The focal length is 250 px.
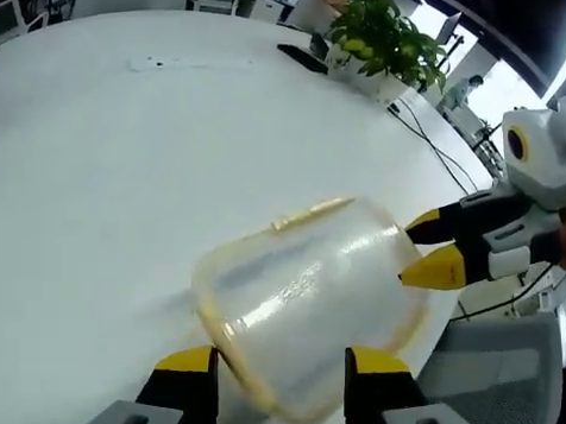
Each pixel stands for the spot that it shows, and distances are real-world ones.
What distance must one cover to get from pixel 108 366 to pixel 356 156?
16.56 inches

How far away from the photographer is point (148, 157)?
227mm

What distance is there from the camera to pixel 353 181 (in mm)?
352

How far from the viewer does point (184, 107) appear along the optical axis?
0.975ft

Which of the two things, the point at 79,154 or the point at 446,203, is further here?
the point at 446,203

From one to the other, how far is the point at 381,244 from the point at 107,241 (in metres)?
0.215

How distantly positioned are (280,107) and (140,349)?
38.4cm

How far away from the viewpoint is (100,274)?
0.147 m

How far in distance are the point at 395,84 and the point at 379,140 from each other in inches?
10.49

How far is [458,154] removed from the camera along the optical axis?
2.957 ft

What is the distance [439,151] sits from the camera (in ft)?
2.383

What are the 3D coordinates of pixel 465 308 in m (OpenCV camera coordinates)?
(1.621, 0.812, 1.672)

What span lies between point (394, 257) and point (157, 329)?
18.4 cm

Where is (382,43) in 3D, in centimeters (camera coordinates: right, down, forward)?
(26.6, -46.8, 53.5)

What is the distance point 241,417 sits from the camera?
0.130m

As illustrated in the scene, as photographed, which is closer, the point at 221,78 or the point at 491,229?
the point at 491,229

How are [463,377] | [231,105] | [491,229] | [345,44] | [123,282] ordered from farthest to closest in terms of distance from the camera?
[345,44]
[231,105]
[463,377]
[123,282]
[491,229]

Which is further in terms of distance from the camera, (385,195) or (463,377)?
(385,195)

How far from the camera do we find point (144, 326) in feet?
0.467

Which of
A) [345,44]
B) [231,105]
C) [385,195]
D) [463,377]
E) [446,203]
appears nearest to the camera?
[463,377]

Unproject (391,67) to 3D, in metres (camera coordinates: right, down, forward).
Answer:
(0.305, -0.420, 0.583)

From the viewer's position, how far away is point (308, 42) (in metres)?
0.905

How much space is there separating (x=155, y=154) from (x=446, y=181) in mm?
671
